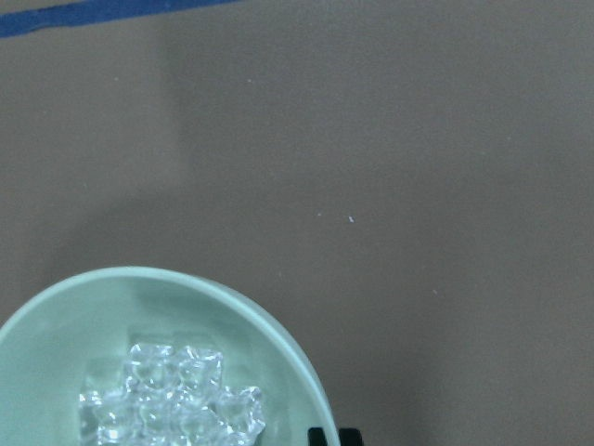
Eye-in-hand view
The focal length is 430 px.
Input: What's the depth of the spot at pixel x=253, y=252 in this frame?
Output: 19.0 cm
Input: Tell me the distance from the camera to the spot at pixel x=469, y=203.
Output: 18.1 cm
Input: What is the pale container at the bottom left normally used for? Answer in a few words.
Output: Holding food or small items
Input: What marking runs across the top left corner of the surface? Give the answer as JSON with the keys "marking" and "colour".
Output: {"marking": "stripe", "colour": "blue"}
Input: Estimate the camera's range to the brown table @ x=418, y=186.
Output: 18.2 cm
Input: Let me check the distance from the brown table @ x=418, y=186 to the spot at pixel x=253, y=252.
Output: 7.6 cm
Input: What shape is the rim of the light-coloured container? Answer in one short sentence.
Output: The rim is round.
